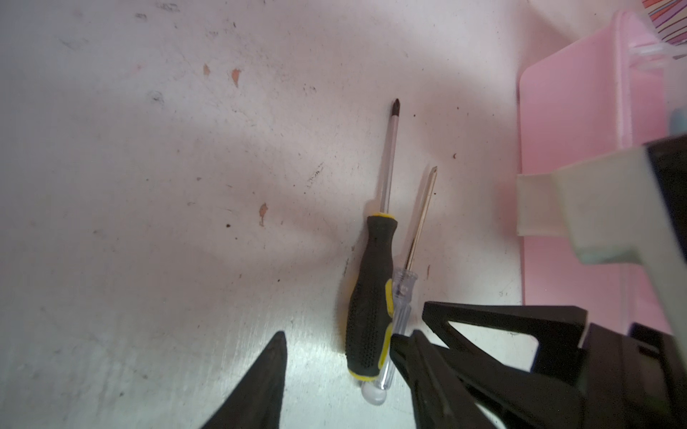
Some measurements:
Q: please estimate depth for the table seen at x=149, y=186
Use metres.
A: 0.101
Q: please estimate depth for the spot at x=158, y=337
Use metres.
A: 0.102
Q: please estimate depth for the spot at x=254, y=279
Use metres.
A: 0.120
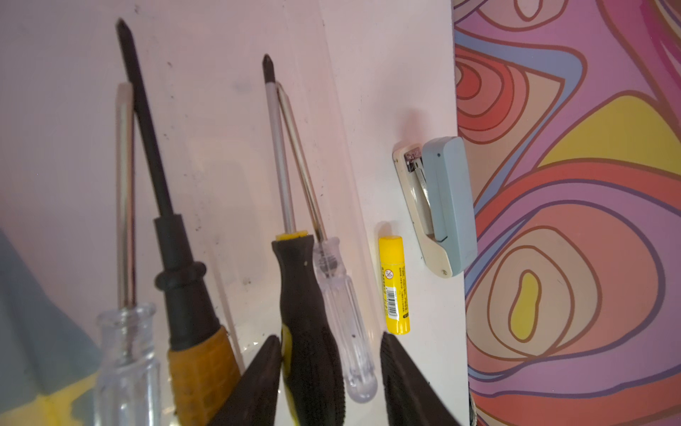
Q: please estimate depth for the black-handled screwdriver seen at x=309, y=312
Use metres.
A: 0.093
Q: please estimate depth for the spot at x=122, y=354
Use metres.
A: 0.078
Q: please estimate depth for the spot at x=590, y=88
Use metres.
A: 0.261
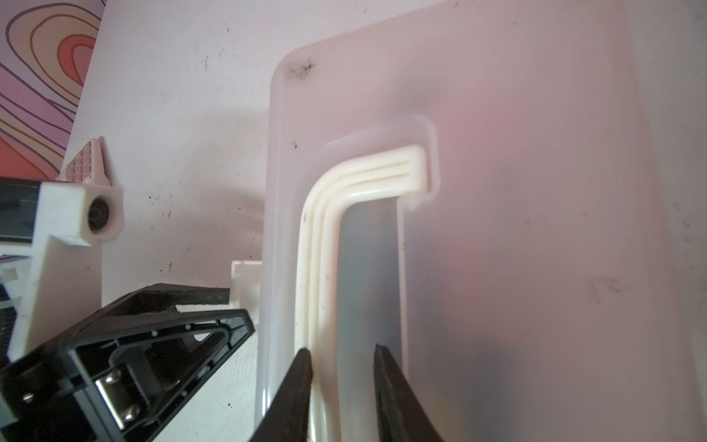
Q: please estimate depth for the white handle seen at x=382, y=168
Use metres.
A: 0.095
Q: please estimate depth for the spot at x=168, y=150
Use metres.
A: 0.344
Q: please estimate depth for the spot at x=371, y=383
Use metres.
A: 0.122
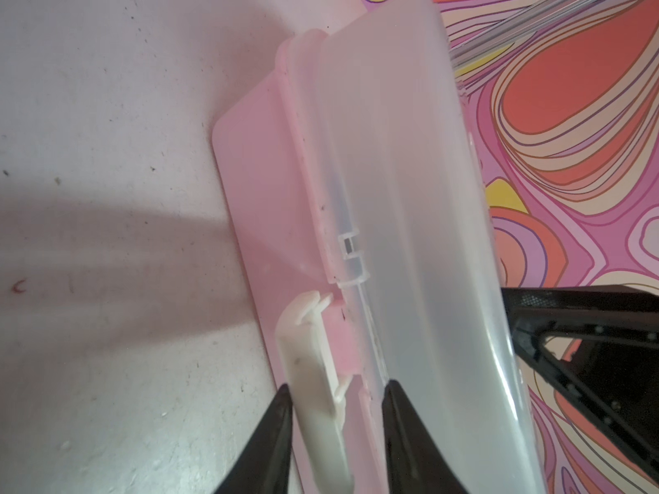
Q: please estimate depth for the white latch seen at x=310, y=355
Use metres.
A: 0.087
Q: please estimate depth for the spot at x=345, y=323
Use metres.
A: 0.126
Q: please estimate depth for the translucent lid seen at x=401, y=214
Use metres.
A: 0.113
